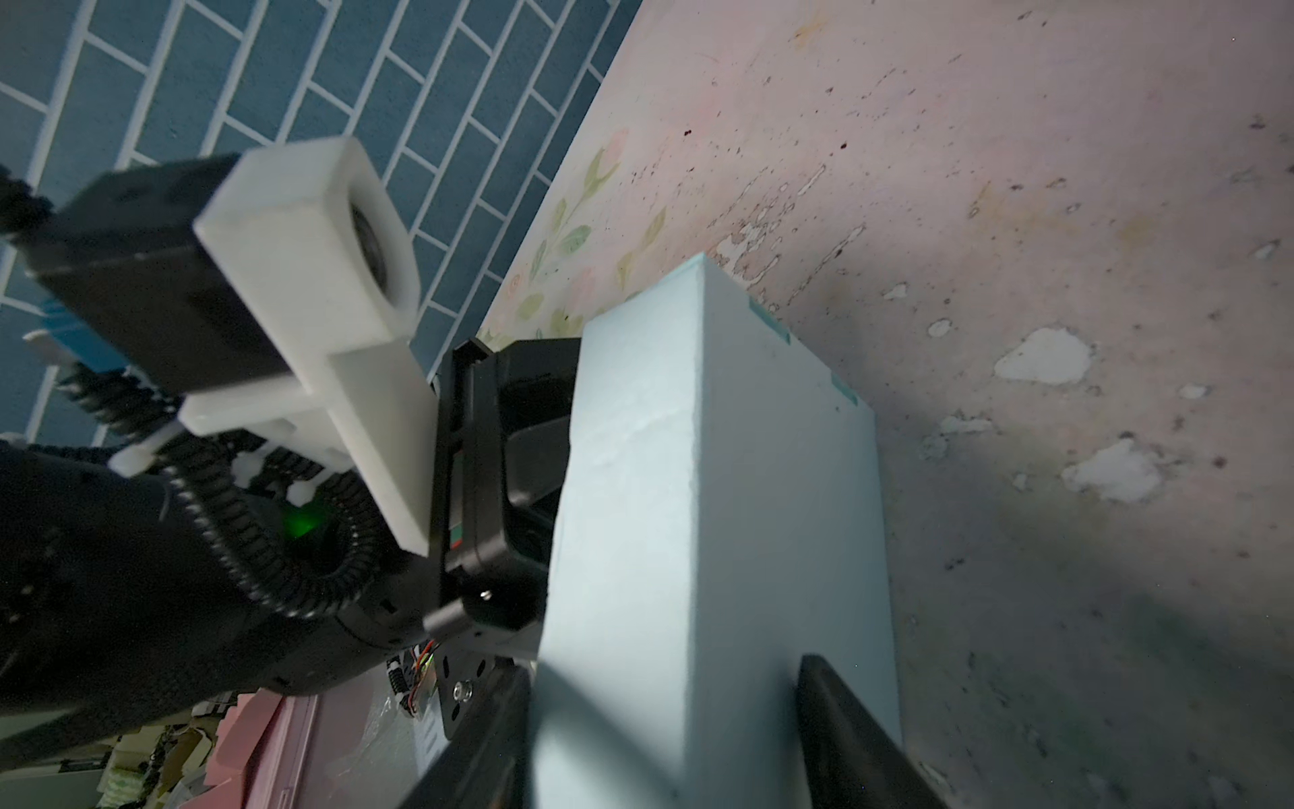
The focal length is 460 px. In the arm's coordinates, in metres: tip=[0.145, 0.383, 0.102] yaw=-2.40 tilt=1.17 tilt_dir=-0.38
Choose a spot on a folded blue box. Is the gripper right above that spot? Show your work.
Folded blue box: at (644, 491)
Going straight down, the gripper lands at: (652, 684)
Gap right in the picture ≈ 0.016 m
Gap up in the picture ≈ 0.030 m
Picture right, in the arm's axes = (cos(yaw), sin(yaw)) = (cos(-2.40), sin(-2.40)) = (-0.737, -0.675)
Picture up, in the arm's axes = (-sin(yaw), cos(yaw)) = (0.675, -0.737)
Move = gap right × picture right + gap up × picture up = 0.016 × (-0.737, -0.675) + 0.030 × (0.675, -0.737) = (0.008, -0.033) m
Target = tip + move = (0.145, 0.383) + (0.008, -0.033) = (0.153, 0.350) m
Distance to move = √(0.008² + (-0.033)²) = 0.034 m
Lined up (within 0.02 m)? 0.034 ≥ 0.02, so no
